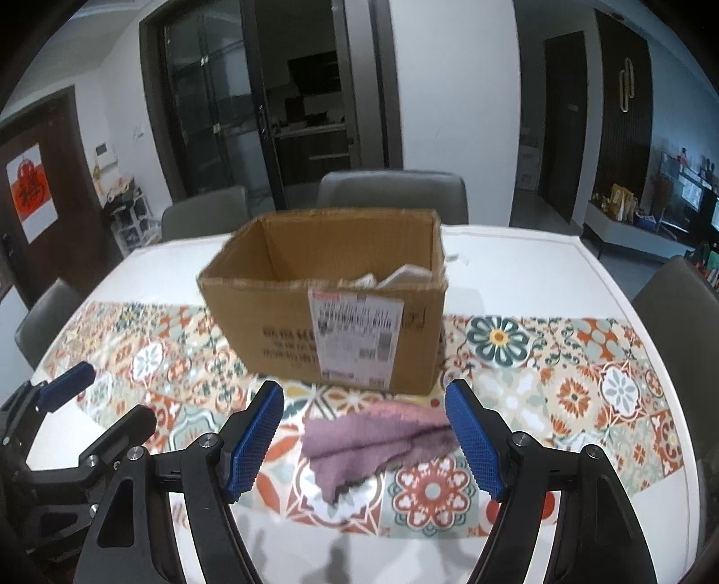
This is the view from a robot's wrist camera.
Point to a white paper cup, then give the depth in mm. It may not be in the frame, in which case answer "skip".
skip
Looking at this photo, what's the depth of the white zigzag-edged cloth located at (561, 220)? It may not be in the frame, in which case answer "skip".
skip
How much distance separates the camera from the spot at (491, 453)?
69 millimetres.
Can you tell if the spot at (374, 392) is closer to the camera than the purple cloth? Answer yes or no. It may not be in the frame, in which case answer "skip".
No.
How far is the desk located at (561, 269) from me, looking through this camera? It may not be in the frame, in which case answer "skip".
435 millimetres.
